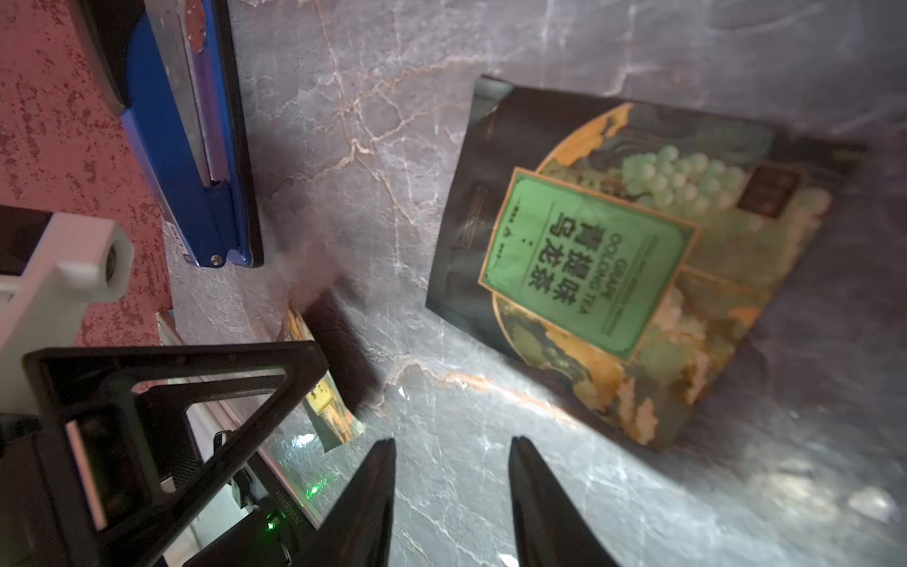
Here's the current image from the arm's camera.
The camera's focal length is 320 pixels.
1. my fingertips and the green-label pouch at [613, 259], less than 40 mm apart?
No.
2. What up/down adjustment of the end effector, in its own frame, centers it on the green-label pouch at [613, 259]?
54 mm up.
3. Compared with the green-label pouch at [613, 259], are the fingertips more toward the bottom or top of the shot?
Bottom.
